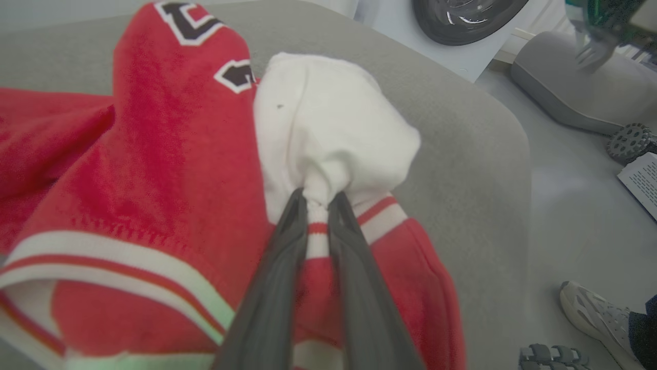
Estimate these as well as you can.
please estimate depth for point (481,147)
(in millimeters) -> roughly 283 mm
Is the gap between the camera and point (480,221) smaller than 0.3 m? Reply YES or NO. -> YES
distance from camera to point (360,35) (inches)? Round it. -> roughly 16 in
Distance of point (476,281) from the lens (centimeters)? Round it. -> roughly 17 cm
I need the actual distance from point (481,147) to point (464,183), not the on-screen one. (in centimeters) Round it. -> roughly 8 cm
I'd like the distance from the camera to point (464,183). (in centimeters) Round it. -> roughly 23 cm
